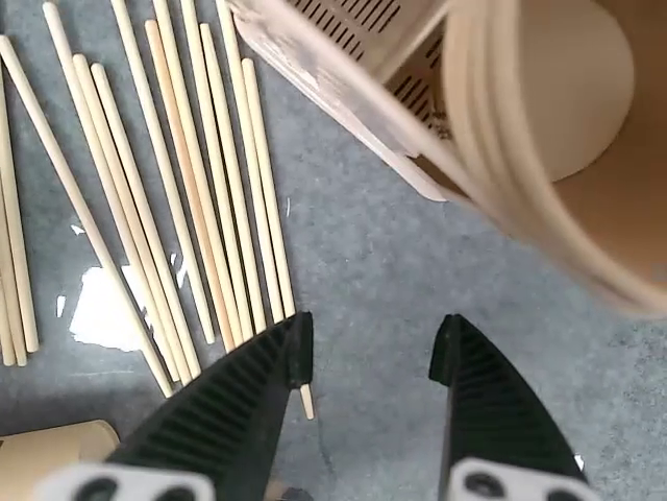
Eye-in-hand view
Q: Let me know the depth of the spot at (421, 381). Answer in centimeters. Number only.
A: 27.1
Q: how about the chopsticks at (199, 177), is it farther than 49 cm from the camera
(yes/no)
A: no
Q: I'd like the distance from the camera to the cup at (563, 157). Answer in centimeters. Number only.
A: 13.5
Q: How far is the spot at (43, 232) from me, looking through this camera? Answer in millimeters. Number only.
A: 240
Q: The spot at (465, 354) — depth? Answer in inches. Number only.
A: 4.4
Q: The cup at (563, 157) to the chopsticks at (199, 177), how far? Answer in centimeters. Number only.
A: 16.9
